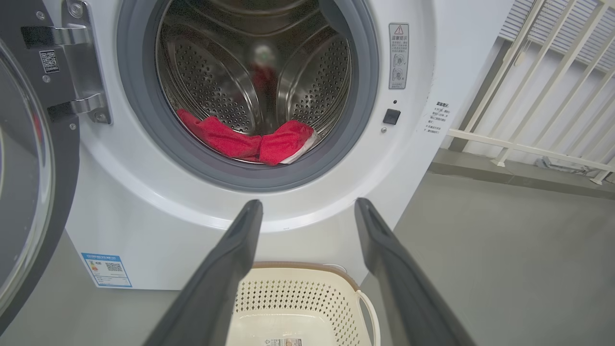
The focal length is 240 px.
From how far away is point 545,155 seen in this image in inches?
58.40

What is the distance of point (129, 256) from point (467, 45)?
25.20 inches

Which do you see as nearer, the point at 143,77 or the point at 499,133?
the point at 143,77

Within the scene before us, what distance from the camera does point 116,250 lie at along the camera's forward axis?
0.426 metres

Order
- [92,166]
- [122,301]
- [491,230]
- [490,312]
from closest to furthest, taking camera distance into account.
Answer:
[92,166], [122,301], [490,312], [491,230]

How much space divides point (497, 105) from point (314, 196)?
4.742 feet

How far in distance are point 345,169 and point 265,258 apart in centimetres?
25.9

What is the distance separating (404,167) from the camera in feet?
1.259

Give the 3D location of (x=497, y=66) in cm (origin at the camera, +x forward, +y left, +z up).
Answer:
(120.4, -100.6, 63.4)

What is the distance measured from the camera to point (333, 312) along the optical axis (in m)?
0.539

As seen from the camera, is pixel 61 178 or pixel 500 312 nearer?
pixel 61 178

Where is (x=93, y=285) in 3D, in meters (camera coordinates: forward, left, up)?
(0.476, 0.455, -0.212)

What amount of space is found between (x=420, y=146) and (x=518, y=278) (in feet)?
3.083

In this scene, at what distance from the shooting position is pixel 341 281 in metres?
0.510

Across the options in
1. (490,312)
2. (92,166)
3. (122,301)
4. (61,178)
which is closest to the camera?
(61,178)

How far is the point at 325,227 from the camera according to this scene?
44.8 centimetres

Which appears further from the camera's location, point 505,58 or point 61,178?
point 505,58

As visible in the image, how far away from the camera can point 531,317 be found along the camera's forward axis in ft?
2.467

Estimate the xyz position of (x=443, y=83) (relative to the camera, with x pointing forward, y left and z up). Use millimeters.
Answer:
(308, -180, 136)

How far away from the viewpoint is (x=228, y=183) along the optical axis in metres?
0.414

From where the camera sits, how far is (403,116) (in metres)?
0.341

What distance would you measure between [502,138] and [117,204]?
1.846m

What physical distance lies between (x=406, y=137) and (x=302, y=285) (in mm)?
380
